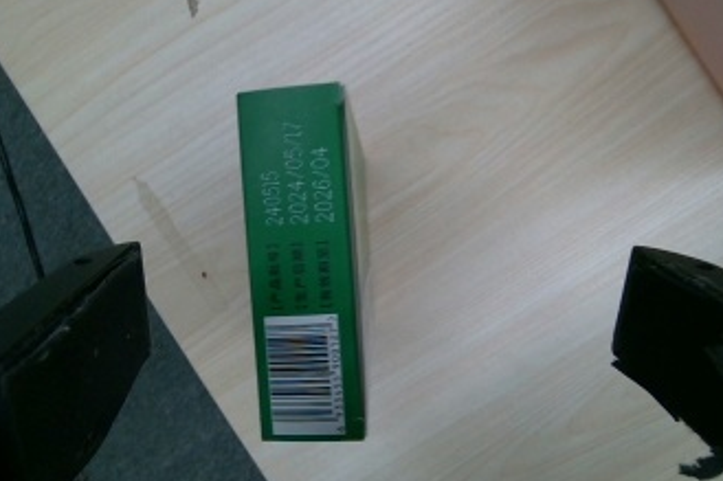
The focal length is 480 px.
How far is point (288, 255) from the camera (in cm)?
12.4
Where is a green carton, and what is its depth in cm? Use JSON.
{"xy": [310, 262], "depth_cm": 12.4}
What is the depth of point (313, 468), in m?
0.270
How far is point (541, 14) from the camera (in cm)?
25.4
